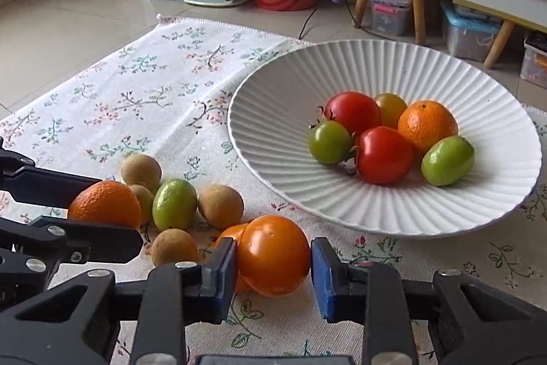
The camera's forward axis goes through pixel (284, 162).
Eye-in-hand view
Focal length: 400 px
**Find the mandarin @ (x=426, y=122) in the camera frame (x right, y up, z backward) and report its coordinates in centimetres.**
9.6, 2.0, -23.7

